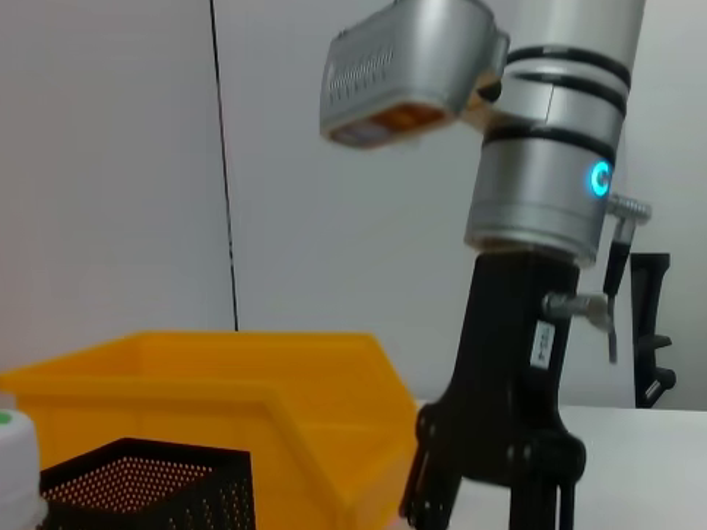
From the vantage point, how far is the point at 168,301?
2.704 feet

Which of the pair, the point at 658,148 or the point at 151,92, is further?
the point at 658,148

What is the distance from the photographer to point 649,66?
2458 millimetres

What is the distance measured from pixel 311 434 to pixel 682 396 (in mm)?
2211

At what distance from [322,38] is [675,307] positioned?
6.328 feet

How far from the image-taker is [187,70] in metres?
0.862

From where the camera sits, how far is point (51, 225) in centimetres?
68.4

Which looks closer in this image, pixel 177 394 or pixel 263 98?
pixel 177 394

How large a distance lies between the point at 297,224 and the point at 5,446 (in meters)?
0.755

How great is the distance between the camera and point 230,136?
3.008 ft

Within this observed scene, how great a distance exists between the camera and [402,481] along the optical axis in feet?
1.724

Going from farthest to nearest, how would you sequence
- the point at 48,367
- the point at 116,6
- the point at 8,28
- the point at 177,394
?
the point at 116,6 > the point at 8,28 > the point at 48,367 > the point at 177,394

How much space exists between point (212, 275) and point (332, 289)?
0.400ft

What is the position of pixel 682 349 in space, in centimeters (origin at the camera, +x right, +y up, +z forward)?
(93.0, -24.0, 253.6)

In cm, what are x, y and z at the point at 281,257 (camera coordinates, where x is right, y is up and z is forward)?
(-7.5, 0.8, 91.8)

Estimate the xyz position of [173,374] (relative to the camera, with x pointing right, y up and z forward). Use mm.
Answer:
(-126, -77, 621)

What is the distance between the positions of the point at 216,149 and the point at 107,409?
460mm

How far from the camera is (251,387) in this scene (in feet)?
1.479

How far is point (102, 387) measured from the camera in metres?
0.493

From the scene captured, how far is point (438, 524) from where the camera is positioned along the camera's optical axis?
387 mm

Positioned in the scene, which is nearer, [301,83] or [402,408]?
[402,408]

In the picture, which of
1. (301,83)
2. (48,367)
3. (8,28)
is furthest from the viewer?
(301,83)

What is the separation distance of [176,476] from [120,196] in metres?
0.422
